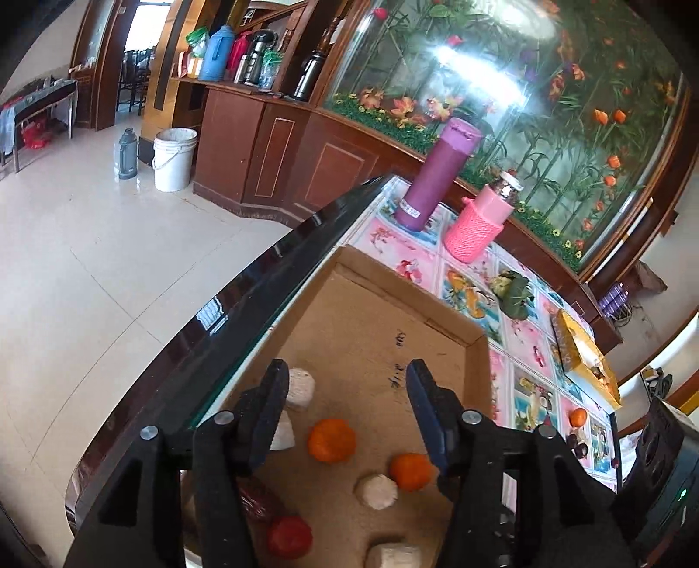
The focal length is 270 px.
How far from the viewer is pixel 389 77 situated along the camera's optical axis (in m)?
0.977

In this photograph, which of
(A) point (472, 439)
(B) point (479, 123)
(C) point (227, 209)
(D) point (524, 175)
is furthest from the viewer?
(C) point (227, 209)

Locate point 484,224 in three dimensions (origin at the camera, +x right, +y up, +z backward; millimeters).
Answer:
(237, 121, -414)

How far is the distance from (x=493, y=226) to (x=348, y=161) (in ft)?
3.388

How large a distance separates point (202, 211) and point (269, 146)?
0.560 meters

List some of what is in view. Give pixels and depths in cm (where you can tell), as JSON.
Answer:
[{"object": "shallow cardboard tray", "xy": [476, 350], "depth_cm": 29.2}, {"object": "pink-sleeved bottle", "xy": [481, 219], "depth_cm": 41.2}, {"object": "purple bottle", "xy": [437, 175], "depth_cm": 40.2}, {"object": "dark red fruit", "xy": [258, 498], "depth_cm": 11.7}, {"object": "yellow box", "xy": [586, 358]}]

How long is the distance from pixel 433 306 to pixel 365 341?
0.096 meters

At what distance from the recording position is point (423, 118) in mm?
1053

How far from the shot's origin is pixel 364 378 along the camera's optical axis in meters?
0.230

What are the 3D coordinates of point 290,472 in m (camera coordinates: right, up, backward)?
(-0.040, -0.124, -0.154)

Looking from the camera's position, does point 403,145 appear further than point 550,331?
Yes

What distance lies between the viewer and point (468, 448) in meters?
0.062

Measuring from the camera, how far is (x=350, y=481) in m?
0.163

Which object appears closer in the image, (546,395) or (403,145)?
(546,395)

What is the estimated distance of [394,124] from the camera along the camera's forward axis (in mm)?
1118

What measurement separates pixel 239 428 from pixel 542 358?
1.663 feet

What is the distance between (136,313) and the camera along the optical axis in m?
0.852

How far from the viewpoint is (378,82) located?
1011 mm
